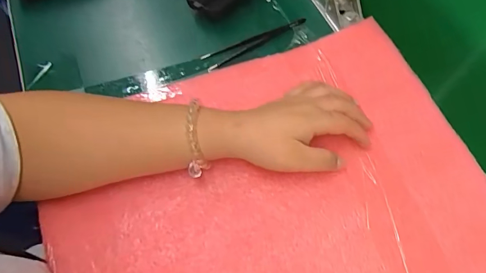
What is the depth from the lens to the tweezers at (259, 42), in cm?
43.3
